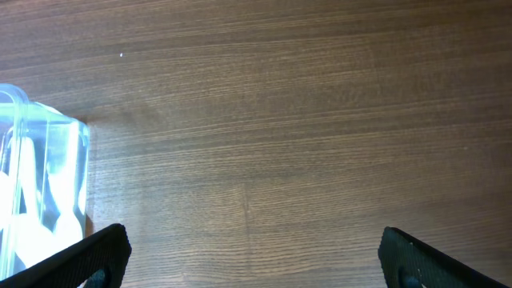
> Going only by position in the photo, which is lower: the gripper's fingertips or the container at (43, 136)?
the gripper's fingertips
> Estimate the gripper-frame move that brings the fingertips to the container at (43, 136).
25.4 cm left, then 5.0 cm down, then 21.0 cm forward
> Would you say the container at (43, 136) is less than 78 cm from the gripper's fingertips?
yes
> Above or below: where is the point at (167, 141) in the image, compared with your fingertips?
above
